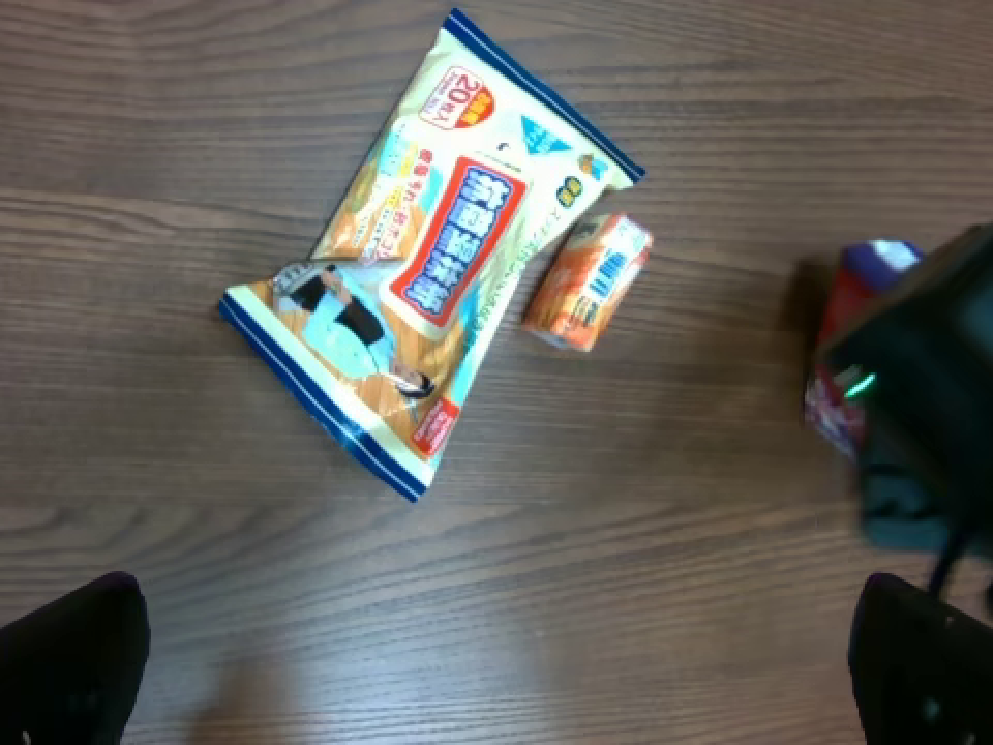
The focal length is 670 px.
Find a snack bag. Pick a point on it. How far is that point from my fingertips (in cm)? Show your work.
Where the fingertips would meet: at (479, 612), depth ~ 9.5 cm
Snack bag: at (367, 323), depth ~ 33.3 cm
Forward = object depth - fingertip depth = 33.3 - 9.5 = 23.8 cm
Right of the fingertips ~ -5.8 cm
Down from the fingertips ~ -5.9 cm
Straight-line distance = sqrt(forward**2 + right**2 + down**2) = sqrt(23.8**2 + (-5.8)**2 + (-5.9)**2) = 25.2 cm
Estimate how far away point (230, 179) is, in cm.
35.4
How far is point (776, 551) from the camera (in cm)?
45.3
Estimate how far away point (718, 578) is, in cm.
44.4
